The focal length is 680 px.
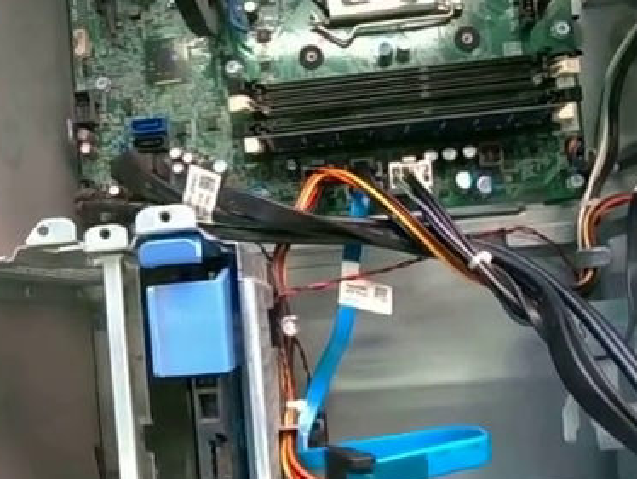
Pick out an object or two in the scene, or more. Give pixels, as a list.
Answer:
- blue data cable (411, 459)

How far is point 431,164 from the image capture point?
0.328m

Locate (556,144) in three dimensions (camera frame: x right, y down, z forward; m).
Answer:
(0.112, -0.044, 0.332)

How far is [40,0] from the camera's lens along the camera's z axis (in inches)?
12.38

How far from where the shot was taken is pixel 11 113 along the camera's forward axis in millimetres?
273

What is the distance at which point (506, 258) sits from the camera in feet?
0.901

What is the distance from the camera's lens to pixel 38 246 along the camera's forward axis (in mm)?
193

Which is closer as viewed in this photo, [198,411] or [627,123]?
[198,411]

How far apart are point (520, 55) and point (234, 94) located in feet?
0.441

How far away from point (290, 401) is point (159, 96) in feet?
0.558

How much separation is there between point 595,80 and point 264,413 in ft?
0.798

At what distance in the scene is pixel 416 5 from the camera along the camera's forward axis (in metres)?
0.335

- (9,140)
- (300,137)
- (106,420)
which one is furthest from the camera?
(106,420)

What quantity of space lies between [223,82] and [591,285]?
0.642 feet

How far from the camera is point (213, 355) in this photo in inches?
7.35

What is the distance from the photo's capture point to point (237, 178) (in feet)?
1.095

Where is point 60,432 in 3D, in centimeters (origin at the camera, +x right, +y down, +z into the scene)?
(-11.2, 8.3, 28.0)

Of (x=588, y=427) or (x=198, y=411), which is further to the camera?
(x=588, y=427)
